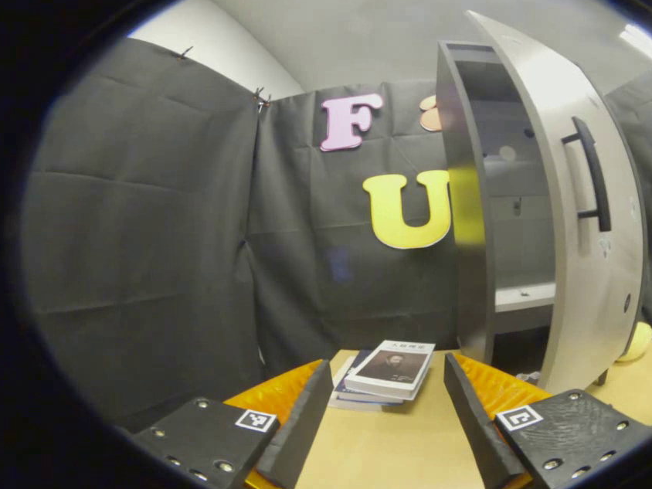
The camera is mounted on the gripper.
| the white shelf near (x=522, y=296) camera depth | 34.7 cm |
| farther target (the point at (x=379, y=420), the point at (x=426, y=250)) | The point at (x=426, y=250) |
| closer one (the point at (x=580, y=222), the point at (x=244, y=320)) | The point at (x=580, y=222) |
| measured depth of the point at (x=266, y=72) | 162.3 cm |
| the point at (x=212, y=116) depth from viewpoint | 82.6 cm |
